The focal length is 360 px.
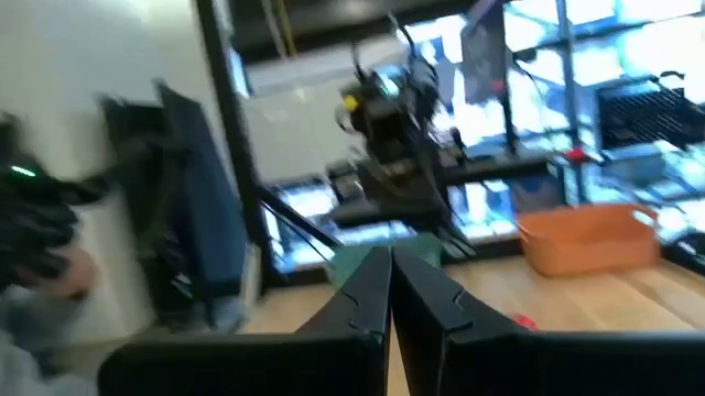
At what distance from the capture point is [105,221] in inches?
85.93

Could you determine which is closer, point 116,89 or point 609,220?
point 609,220

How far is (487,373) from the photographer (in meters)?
0.043

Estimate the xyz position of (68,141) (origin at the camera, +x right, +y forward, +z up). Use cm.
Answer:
(-139.3, 170.0, 28.1)

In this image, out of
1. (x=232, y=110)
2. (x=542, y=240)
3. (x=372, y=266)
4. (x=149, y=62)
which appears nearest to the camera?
(x=372, y=266)

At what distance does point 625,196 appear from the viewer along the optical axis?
3.137m

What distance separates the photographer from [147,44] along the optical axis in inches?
82.37

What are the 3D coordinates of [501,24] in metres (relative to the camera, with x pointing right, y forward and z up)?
(0.424, 1.061, 0.523)

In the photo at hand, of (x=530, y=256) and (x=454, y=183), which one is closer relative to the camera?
(x=530, y=256)

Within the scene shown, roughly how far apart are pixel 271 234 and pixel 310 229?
8.5cm

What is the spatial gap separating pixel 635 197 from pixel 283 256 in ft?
11.249

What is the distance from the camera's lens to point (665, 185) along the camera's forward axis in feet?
9.859

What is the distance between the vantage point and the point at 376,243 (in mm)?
711

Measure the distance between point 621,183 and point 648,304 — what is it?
10.450 feet

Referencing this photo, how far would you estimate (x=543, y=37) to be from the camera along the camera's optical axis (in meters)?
3.170

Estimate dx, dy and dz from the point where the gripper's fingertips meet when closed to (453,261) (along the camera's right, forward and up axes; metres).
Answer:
(0.180, 0.620, -0.106)

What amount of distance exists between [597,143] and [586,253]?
1892mm

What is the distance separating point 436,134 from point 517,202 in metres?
3.148

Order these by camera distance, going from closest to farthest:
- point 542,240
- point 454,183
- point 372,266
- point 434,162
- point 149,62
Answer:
1. point 372,266
2. point 434,162
3. point 542,240
4. point 454,183
5. point 149,62

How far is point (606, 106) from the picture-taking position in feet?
6.596

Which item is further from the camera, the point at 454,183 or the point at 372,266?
the point at 454,183

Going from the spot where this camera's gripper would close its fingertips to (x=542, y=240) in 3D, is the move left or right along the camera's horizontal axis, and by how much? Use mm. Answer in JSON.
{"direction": "right", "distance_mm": 286}

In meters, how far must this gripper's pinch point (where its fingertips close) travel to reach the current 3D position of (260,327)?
0.570

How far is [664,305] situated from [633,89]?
2.046 m

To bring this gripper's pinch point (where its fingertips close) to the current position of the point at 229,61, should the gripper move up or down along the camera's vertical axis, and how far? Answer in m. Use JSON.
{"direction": "up", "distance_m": 0.294}

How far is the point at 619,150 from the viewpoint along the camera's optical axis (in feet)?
6.770

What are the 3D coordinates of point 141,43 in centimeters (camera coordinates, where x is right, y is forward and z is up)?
(-126.8, 206.5, 91.2)
